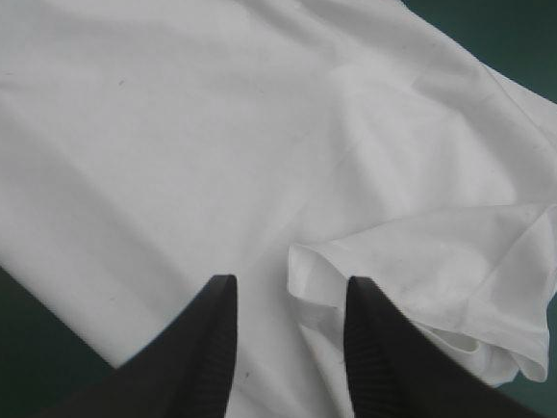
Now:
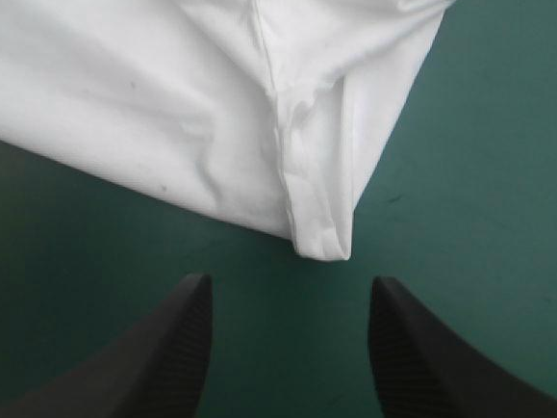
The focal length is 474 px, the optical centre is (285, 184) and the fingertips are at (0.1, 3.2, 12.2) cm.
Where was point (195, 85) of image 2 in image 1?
[293, 387]
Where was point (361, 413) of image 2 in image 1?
out of view
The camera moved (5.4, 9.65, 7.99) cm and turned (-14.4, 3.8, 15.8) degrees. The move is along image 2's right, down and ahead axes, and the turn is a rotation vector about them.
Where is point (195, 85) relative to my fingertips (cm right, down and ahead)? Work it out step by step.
In image 1: (293, 387)
Lens distortion: small
Without the rotation = (293, 387) rotated by (14.4, -3.8, -15.8) degrees = (298, 254)
Disparity in y = 254 - 85 = 169 px
Pixels from centre = 254 - 184 = 70 px
Depth = (focal length * move down - pixels from centre * move ahead) / disparity = (474 * 9.65 - 70 * 7.99) / 169 = (4574.1 - 559.3) / 169 = 4014.8 / 169 = 23.8 cm
Right of the camera = (x - centre x) * depth / focal length = (195 - 285) * 23.8 / 474 = -4.5 cm
Down from the camera = (y - centre y) * depth / focal length = (85 - 184) * 23.8 / 474 = -5.0 cm
From the fingertips = (right, down, depth) - fingertips = (-4.5, -5.0, 23.8) - (0.1, 3.2, 12.2) = (-4.6, -8.2, 11.6) cm
Would the fingertips close on that exact spot? no
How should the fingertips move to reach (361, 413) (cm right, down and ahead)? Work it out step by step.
In image 1: out of view, so can't triangulate
Depth ≈ 23.0 cm
Right of the camera = (x - centre x) * depth / focal length = (361 - 285) * 23.0 / 474 = 3.7 cm
Down from the camera = (y - centre y) * depth / focal length = (413 - 184) * 23.0 / 474 = 11.1 cm
From the fingertips = (right, down, depth) - fingertips = (3.7, 11.1, 23.0) - (0.1, 3.2, 12.2) = (3.6, 7.9, 10.8) cm
Would the fingertips close on that exact spot? no
